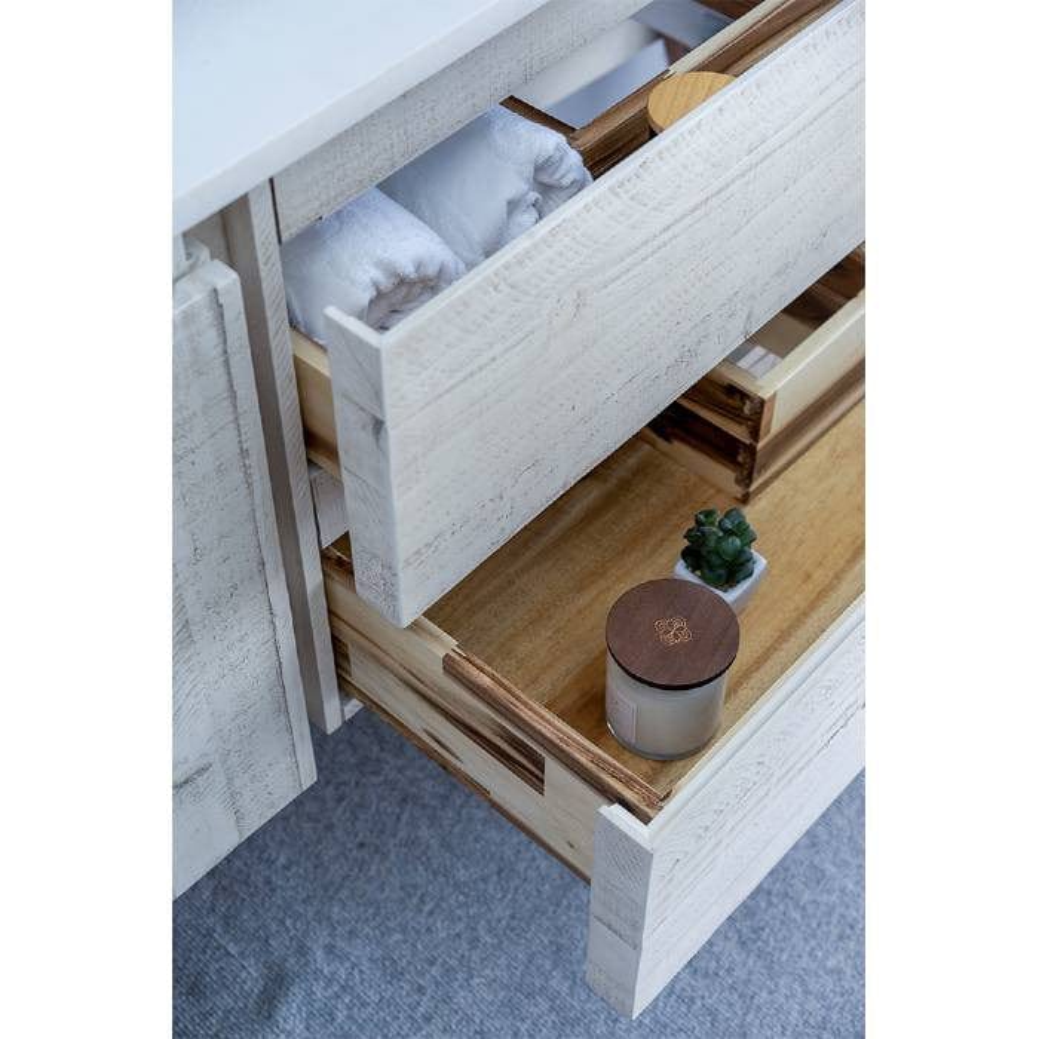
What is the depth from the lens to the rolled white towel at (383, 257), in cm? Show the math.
Edges: (289, 322), (426, 225)
Real span parallel to the image plane: about 9.5 cm
Span in pixels = sqrt((426 - 289)^2 + (322 - 225)^2) = 168 px
Focal length: about 1430 px
Depth = focal length * real span / span in pixels = 1430 * 9.5 / 168 = 80.9 cm
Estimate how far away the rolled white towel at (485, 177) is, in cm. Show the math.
Edges: (427, 226), (557, 131)
Real span parallel to the image plane: about 9.8 cm
Span in pixels = sqrt((557 - 427)^2 + (226 - 131)^2) = 161 px
Depth = focal length * real span / span in pixels = 1430 * 9.8 / 161 = 87.0 cm
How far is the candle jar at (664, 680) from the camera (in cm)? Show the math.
Edges: (672, 577), (672, 760)
Real span parallel to the image plane: about 11.1 cm
Span in pixels = 760 - 577 = 183 px
Depth = focal length * real span / span in pixels = 1430 * 11.1 / 183 = 86.7 cm
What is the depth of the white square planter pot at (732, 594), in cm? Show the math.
Edges: (673, 572), (765, 572)
Real span parallel to the image plane: about 6.5 cm
Span in pixels = 765 - 673 = 92 px
Depth = focal length * real span / span in pixels = 1430 * 6.5 / 92 = 101.0 cm
